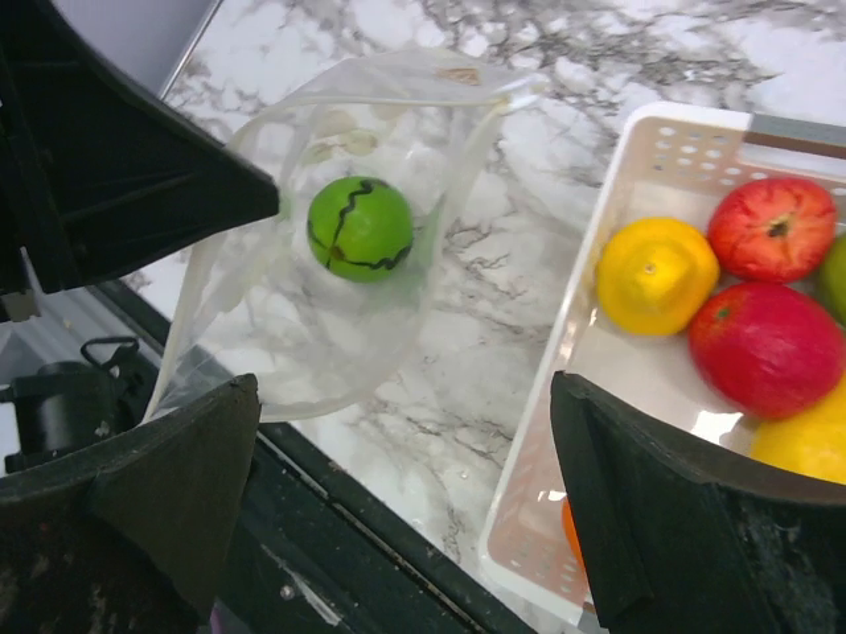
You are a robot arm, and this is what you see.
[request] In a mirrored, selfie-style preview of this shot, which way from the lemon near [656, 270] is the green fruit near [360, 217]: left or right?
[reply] Right
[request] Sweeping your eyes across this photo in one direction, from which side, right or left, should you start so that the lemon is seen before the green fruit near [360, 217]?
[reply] Right
